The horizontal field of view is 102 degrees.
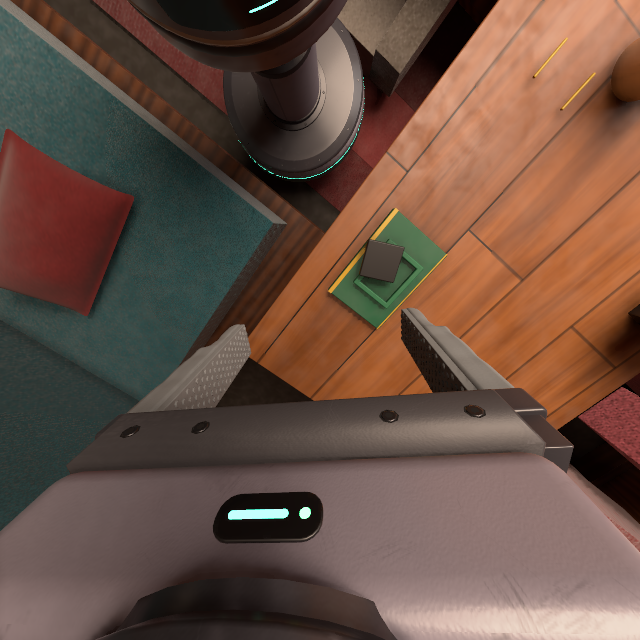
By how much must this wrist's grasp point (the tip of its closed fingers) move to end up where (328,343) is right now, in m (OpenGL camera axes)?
(0.013, -0.032, -0.256)

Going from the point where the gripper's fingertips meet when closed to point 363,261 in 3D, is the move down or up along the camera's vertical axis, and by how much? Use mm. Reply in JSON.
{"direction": "up", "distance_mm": 92}

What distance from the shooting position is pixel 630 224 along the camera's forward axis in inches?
14.14

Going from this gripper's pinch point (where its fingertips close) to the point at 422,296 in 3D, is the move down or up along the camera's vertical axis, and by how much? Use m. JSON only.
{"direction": "up", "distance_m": 0.046}

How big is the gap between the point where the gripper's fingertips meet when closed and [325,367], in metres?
0.28

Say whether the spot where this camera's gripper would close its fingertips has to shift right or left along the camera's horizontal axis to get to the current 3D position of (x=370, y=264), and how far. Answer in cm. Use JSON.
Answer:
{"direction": "right", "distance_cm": 7.0}

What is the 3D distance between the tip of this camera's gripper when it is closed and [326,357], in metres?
0.27

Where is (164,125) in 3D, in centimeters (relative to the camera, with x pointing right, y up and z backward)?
(-45.7, 57.2, -75.5)

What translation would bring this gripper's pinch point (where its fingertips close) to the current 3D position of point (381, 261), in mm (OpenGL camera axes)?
(85, 91, -176)

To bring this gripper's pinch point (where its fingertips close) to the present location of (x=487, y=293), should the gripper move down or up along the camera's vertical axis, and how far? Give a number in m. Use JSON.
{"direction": "up", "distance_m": 0.050}

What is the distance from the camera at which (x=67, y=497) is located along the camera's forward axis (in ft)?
0.17

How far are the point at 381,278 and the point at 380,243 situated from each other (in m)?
0.05

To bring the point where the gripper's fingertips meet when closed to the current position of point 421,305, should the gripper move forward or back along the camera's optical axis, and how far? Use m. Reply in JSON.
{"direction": "forward", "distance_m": 0.226}

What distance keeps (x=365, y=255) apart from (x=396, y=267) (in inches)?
1.87

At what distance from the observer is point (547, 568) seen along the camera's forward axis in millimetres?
34

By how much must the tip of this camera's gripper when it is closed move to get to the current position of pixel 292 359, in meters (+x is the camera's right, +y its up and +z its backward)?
(-0.051, -0.061, -0.270)

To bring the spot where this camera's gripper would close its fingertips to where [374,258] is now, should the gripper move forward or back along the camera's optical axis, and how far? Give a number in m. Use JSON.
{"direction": "forward", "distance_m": 0.175}

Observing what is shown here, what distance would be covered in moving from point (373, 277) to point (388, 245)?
48 mm

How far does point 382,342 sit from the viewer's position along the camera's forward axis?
17.18 inches

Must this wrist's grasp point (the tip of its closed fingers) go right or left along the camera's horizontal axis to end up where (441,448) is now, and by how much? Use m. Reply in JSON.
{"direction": "right", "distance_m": 0.024}
